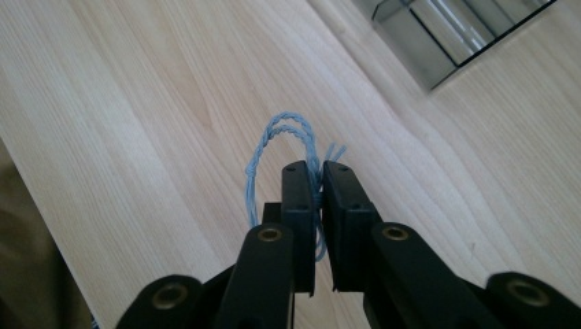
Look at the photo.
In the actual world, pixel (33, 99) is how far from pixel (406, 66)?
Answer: 25.5cm
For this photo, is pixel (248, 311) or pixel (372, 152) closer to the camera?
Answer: pixel (248, 311)
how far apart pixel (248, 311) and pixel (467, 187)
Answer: 19.0cm
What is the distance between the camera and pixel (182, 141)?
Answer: 19.7cm
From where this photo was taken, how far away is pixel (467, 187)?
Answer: 19.3cm
